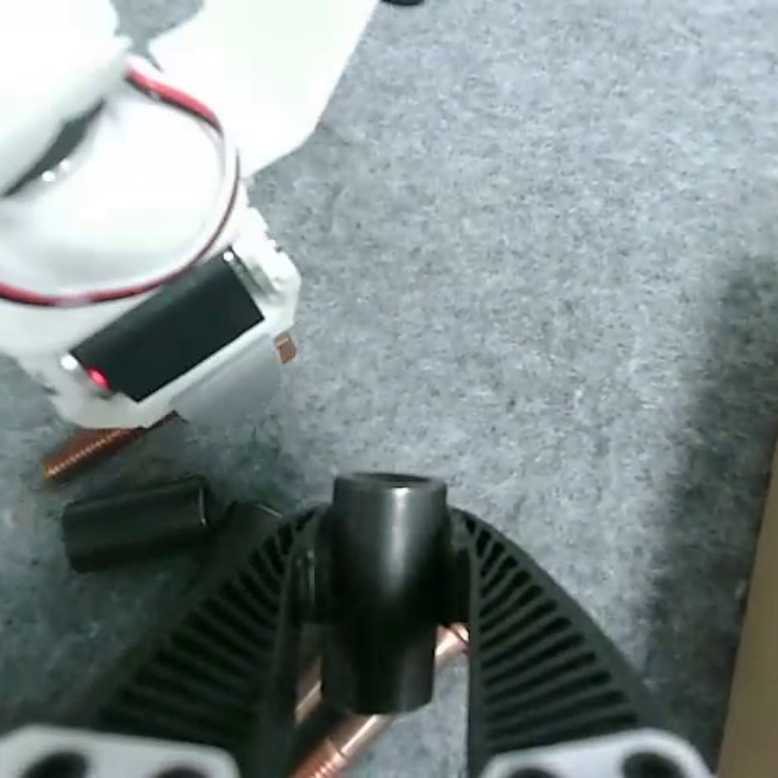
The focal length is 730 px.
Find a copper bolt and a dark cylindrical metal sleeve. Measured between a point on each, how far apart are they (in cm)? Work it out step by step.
Copper bolt: at (342, 746), depth: about 15.9 cm
Dark cylindrical metal sleeve: at (158, 519), depth: about 17.6 cm
Gap across the image: about 6.5 cm
Depth gap = 17.6 - 15.9 = 1.7 cm
Distance = sqrt(gap across the image^2 + depth gap^2) = sqrt(6.5^2 + 1.7^2) = 6.7 cm
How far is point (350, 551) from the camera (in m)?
0.12
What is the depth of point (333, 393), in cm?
21.0
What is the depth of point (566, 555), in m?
0.19
